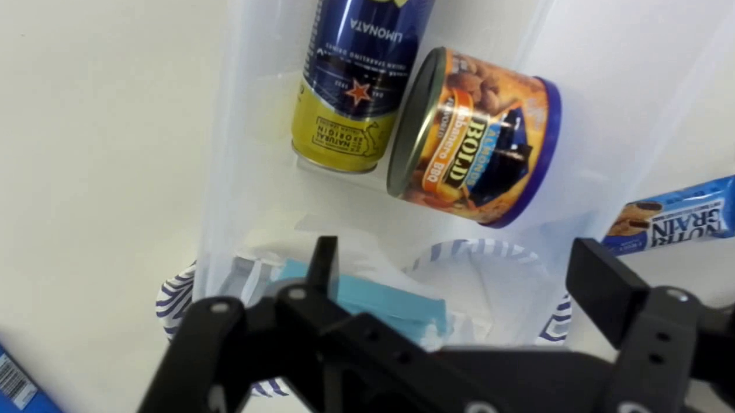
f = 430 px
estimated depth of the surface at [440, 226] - 32 cm
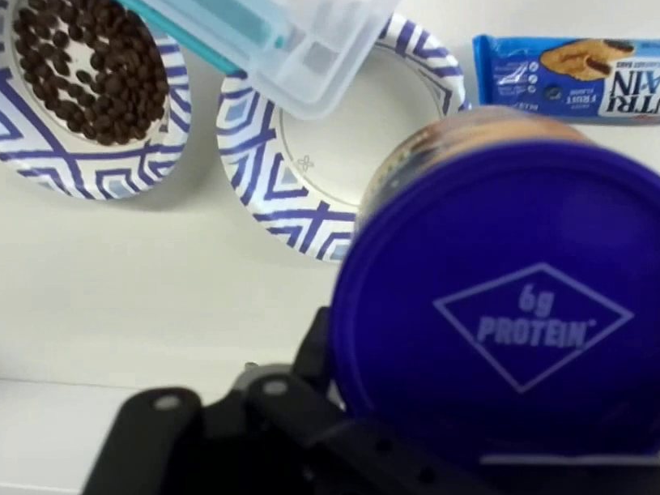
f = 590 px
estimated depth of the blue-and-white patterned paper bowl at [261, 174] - 36 cm
